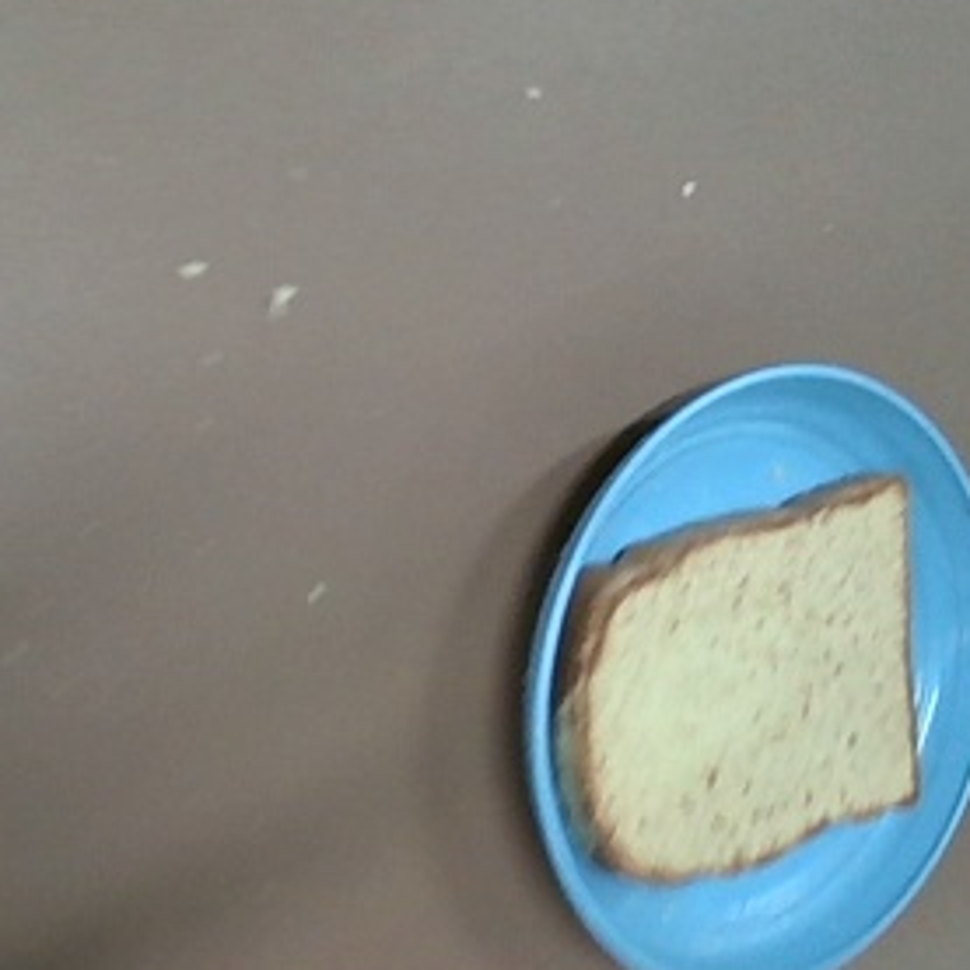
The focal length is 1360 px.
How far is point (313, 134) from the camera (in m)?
0.352
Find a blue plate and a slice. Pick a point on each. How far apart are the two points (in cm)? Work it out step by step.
Blue plate: pixel (775, 432), depth ≈ 43.2 cm
Slice: pixel (737, 667), depth ≈ 41.5 cm
Offset in the image plane ≈ 7.7 cm
Depth offset = 43.2 - 41.5 = 1.7 cm
Distance = sqrt(offset in the image plane^2 + depth offset^2) = sqrt(7.7^2 + 1.7^2) = 7.9 cm
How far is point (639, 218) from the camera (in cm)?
40.5
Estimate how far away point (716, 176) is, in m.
0.417
